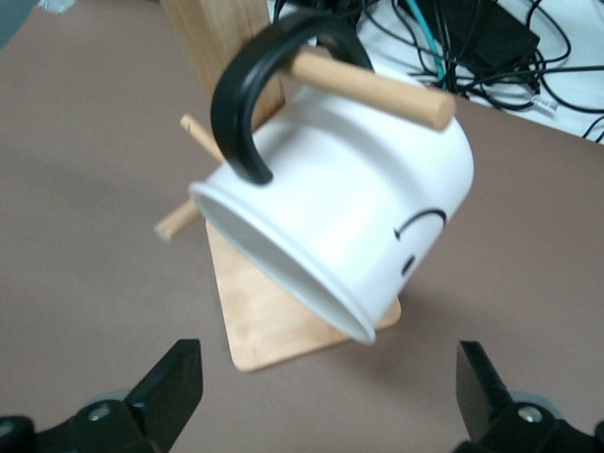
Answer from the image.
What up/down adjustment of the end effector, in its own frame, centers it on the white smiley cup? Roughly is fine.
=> 7 centimetres up.
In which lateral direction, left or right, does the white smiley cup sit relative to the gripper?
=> Right.
